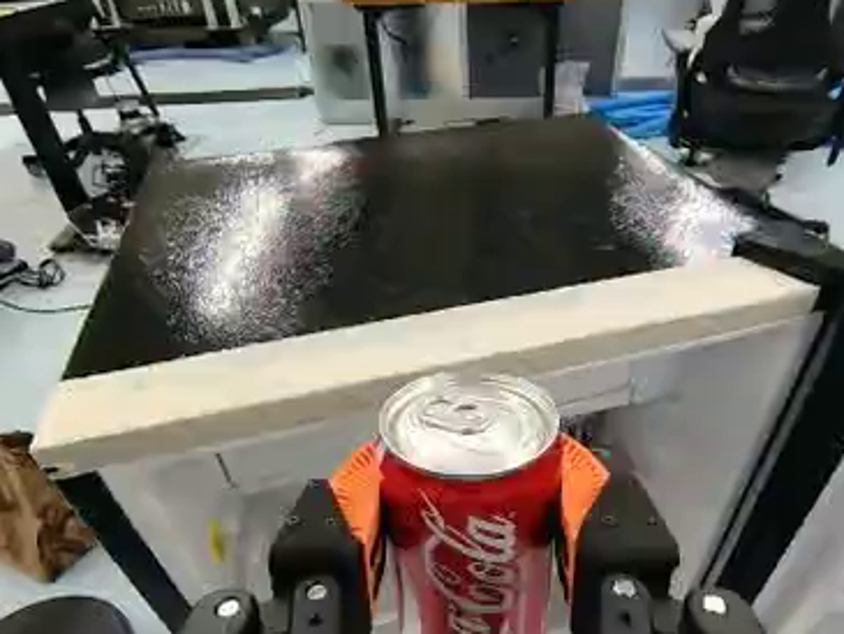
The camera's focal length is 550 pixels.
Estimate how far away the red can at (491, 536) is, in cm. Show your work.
Actual span ≈ 4.4 cm
Opposite edges: (389, 536), (549, 536)
Span in the image = 549 - 389 = 160 px
Distance = focal length * actual span / span in the image = 550 * 4.4 / 160 = 15.1 cm
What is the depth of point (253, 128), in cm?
323.4
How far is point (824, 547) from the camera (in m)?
0.379
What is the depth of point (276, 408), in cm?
27.0
